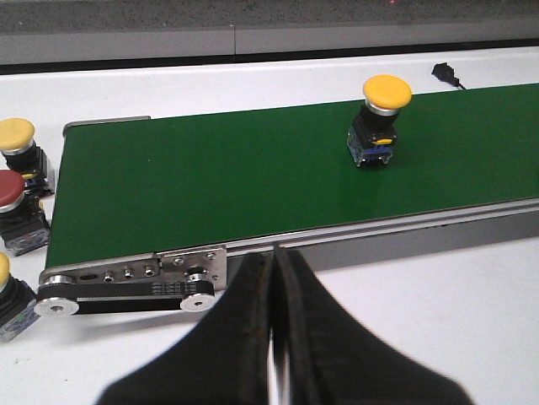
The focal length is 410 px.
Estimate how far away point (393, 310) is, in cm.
36.4
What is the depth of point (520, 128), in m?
0.423
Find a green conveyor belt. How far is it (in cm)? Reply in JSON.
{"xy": [182, 181], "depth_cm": 35.3}
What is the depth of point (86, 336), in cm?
33.5
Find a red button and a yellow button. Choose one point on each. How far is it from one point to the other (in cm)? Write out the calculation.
Red button: at (12, 181), depth ~ 33.5 cm
Yellow button: at (388, 92), depth ~ 32.5 cm
Difference across the image ~ 30.9 cm
Depth difference = 33.5 - 32.5 = 1.0 cm
Total distance = sqrt(difference across the image**2 + depth difference**2) = sqrt(30.9**2 + 1.0**2) = 30.9 cm
